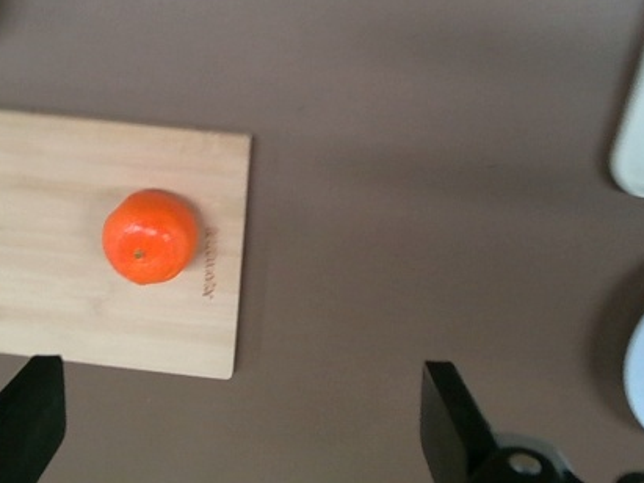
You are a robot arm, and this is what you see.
The range from the camera to the orange at pixel (154,229) is 0.471 metres.
Side to side, the width of the orange at pixel (154,229) is about 0.077 metres.
